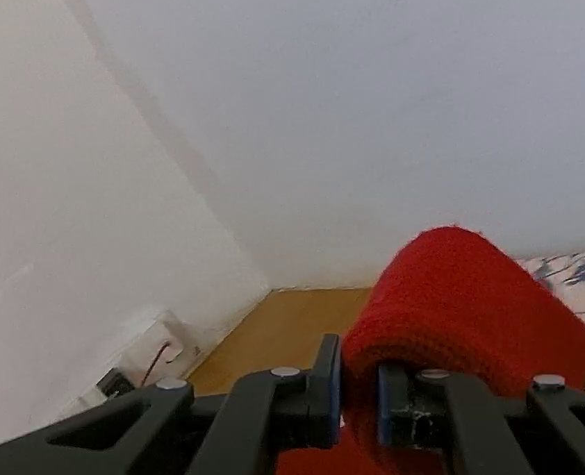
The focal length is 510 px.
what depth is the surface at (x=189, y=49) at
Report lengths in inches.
21.6in.
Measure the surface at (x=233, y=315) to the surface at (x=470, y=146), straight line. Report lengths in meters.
0.514m.
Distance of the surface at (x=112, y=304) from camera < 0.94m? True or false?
True.
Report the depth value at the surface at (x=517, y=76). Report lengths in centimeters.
30.8cm.
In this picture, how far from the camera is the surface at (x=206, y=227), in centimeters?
78.8cm.
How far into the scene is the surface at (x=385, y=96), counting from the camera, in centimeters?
40.5cm.
